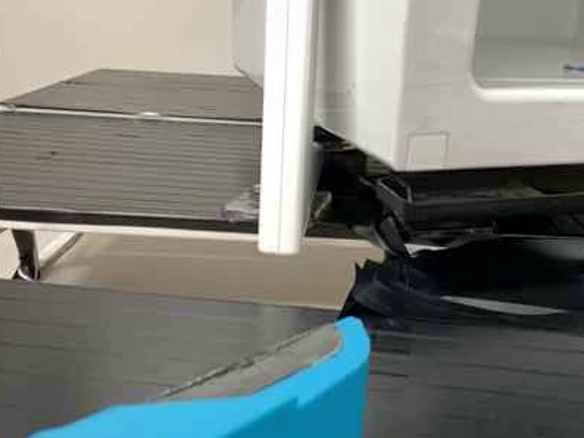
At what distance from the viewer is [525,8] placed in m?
0.57

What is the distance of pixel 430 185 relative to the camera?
0.31m

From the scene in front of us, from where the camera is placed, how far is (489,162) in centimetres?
30.0

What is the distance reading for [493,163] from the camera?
0.30 m

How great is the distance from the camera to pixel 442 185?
31.4cm

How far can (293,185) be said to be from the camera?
27.7cm

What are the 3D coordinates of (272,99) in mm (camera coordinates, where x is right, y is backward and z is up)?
(-8, -275, 49)

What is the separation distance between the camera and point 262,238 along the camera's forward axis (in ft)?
0.93

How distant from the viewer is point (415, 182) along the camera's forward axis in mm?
310

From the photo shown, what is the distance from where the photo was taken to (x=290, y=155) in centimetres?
27.6
